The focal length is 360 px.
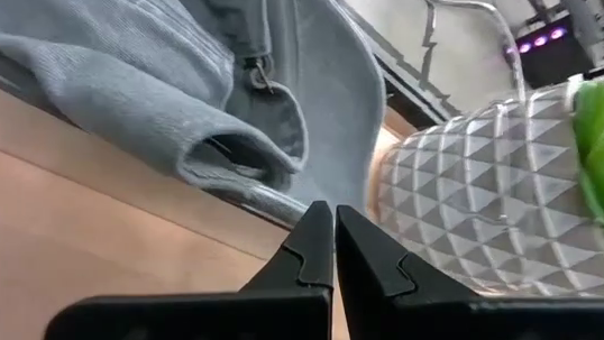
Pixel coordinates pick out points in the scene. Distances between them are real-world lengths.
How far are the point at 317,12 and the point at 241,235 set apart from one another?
131mm

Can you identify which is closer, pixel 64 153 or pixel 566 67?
pixel 64 153

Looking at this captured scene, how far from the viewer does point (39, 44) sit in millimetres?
124

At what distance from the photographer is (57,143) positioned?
0.156 metres

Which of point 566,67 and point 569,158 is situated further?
point 566,67

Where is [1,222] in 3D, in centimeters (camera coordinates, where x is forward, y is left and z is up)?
(13.9, 11.3, -2.0)

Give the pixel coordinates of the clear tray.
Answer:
(253, 204)

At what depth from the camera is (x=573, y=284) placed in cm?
18.1

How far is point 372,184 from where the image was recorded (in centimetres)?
27.2

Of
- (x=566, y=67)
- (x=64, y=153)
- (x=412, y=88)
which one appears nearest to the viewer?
(x=64, y=153)

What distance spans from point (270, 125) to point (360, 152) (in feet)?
0.237

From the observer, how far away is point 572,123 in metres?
0.173

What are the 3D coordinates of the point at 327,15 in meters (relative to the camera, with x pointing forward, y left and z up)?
(0.204, -0.014, 0.088)

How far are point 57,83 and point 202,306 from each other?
116 mm

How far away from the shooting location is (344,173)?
0.767ft

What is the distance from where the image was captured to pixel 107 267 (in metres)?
0.157

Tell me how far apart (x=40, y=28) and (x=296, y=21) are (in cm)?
11.8

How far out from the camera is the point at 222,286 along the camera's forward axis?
0.617ft
